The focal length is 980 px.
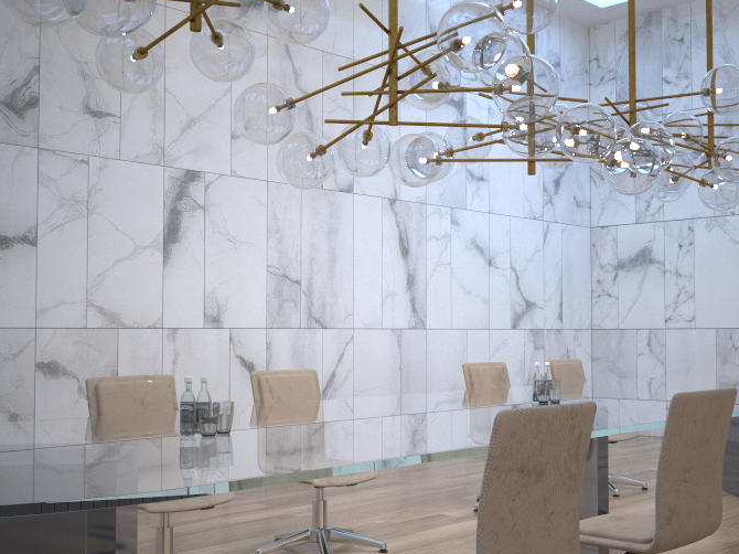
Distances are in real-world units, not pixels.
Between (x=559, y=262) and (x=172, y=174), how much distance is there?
527 centimetres

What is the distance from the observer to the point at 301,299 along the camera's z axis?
8.60 meters

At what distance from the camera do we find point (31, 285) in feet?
22.7

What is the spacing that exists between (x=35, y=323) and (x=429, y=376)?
4.07 m

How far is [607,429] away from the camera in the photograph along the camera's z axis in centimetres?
369

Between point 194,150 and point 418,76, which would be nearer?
point 418,76

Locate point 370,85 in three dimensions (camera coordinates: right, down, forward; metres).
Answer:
(0.01, -1.81, 9.30)

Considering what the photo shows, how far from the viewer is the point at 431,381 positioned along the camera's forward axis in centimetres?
974

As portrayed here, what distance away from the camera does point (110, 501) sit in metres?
2.26

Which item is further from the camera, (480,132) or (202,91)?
(202,91)

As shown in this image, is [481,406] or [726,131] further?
[726,131]

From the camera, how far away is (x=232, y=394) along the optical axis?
317 inches

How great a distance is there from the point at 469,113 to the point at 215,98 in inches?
127

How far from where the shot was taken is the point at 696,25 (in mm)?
10972

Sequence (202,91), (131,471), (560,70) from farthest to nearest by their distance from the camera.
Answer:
(560,70) > (202,91) > (131,471)

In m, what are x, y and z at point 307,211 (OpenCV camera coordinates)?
(-0.54, -0.58, 8.69)

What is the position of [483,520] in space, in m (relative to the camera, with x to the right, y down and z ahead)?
(0.32, 0.67, 2.69)

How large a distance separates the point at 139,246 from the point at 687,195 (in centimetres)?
641

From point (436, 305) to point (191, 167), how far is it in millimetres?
3080

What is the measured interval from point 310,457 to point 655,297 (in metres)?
8.98

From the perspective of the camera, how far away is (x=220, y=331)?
26.2 feet

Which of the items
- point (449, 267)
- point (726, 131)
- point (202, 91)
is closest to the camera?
point (202, 91)

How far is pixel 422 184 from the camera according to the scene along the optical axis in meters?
5.11
